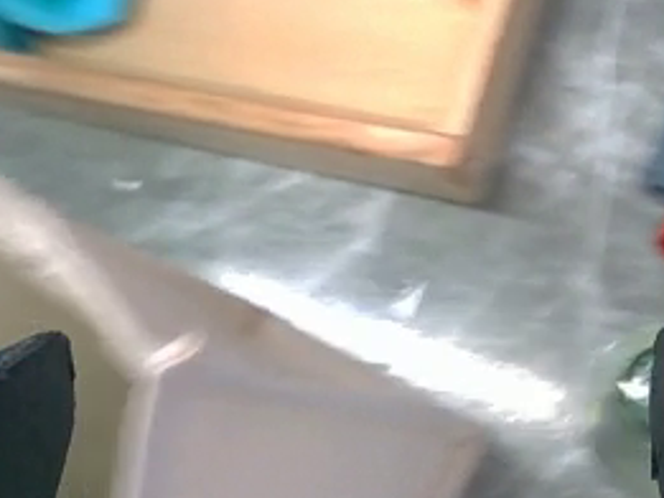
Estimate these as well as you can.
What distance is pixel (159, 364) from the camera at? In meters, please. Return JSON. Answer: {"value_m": 0.222}
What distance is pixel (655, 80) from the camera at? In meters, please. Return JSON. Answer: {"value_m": 0.472}
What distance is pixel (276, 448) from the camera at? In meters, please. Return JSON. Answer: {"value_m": 0.290}
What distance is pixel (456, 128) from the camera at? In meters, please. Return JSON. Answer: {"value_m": 0.443}
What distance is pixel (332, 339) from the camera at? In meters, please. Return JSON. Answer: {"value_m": 0.496}
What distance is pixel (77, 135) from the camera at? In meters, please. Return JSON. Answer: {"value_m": 0.581}
